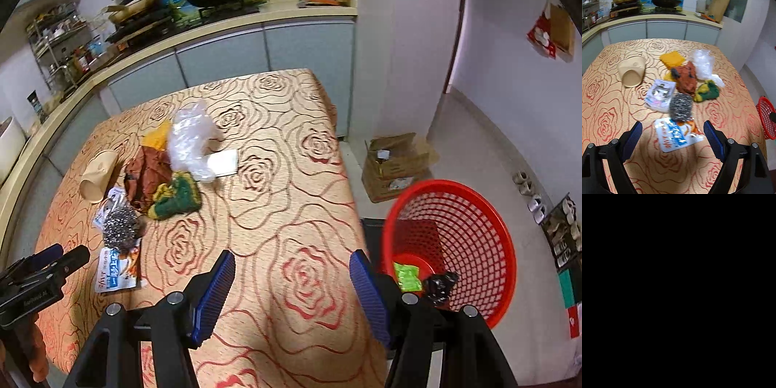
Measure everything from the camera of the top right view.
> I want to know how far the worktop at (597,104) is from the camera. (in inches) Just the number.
6.8
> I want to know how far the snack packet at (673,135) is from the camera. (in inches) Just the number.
6.6
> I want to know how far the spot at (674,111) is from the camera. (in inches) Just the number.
6.7
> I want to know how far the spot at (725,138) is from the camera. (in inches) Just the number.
3.1
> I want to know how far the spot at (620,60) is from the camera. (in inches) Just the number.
11.0
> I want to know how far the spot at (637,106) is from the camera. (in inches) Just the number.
7.7
